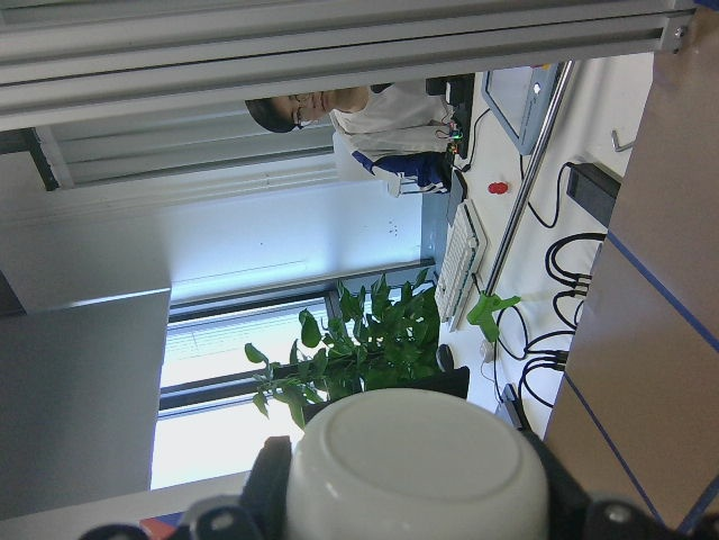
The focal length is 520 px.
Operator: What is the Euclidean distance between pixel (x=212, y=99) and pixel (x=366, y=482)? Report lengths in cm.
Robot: ~33.6 cm.
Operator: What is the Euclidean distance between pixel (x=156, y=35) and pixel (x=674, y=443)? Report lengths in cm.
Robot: ~59.3 cm.
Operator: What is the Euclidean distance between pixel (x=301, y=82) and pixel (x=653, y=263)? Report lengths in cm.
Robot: ~38.1 cm.
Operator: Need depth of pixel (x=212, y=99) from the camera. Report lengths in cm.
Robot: ~37.8 cm.
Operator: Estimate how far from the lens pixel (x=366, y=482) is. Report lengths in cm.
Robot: ~10.8 cm.
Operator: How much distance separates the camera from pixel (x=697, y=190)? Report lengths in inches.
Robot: ~17.6 in.
